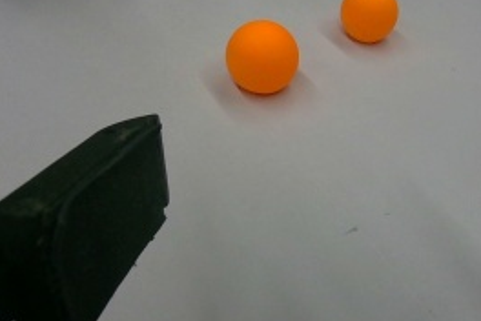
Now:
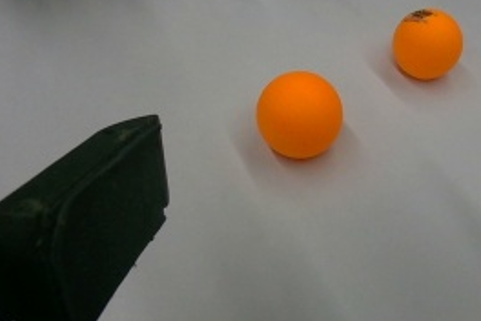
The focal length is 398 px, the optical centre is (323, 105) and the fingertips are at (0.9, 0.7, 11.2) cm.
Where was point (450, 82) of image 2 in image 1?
[390, 45]
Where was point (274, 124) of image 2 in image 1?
[240, 60]
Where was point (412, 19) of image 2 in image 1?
out of view
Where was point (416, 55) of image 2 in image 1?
[360, 19]
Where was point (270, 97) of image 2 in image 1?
[238, 39]
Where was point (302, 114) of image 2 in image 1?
[265, 50]
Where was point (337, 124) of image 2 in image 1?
[294, 63]
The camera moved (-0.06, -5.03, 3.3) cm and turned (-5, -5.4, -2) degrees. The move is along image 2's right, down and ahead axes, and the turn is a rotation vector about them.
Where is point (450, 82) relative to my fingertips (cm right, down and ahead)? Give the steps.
Same point in image 1: (390, 45)
Lens distortion: small
Corrected for the turn = (390, 45) rotated by (5, 5.4, 2) degrees = (434, 10)
Parallax in y = 10 - 82 = -72 px
Pixels from centre = 10 - 105 = -95 px
Depth = (focal length * move down - pixels from centre * move ahead) / parallax = (398 * (-5.03) - (-95) * 3.3) / (-72) = (-2001.94 - (-313.5)) / (-72) = -1688.44 / (-72) = 23.5 cm
Right of the camera = (x - centre x) * depth / focal length = (450 - 323) * 23.5 / 398 = 7.5 cm
Down from the camera = (y - centre y) * depth / focal length = (82 - 105) * 23.5 / 398 = -1.4 cm
Offset = (right, down, depth) - fingertips = (7.5, -1.4, 23.5) - (0.9, 0.7, 11.2) = (6.6, -2.1, 12.3) cm
If I closed now, would that point be between the fingertips? no
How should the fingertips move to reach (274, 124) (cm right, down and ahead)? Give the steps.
Same point in image 1: (240, 60)
Lens distortion: small
Corrected for the turn = (240, 60) rotated by (5, 5.4, 2) degrees = (280, 23)
Parallax in y = 23 - 124 = -101 px
Pixels from centre = 23 - 105 = -82 px
Depth = (focal length * move down - pixels from centre * move ahead) / parallax = (398 * (-5.03) - (-82) * 3.3) / (-101) = (-2001.94 - (-270.6)) / (-101) = -1731.34 / (-101) = 17.1 cm
Right of the camera = (x - centre x) * depth / focal length = (274 - 323) * 17.1 / 398 = -2.1 cm
Down from the camera = (y - centre y) * depth / focal length = (124 - 105) * 17.1 / 398 = 0.8 cm
Offset = (right, down, depth) - fingertips = (-2.1, 0.8, 17.1) - (0.9, 0.7, 11.2) = (-3.0, 0.1, 5.9) cm
If I closed now, would that point be between the fingertips? no
